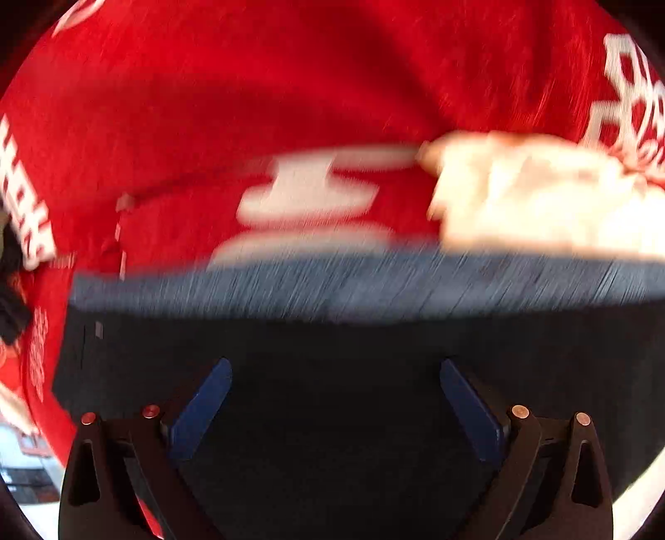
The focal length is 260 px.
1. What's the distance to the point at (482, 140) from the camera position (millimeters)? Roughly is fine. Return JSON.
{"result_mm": 120}
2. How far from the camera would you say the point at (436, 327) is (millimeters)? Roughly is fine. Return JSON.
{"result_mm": 114}
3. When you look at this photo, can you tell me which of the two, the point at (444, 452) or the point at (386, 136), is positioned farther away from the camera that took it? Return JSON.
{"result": "point at (386, 136)"}
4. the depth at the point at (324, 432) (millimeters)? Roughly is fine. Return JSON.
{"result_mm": 105}
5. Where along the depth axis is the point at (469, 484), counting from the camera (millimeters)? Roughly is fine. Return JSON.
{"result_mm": 81}
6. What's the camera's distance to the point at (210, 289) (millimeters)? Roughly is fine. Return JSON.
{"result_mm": 147}
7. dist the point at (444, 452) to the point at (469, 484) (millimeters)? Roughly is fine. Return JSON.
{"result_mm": 25}
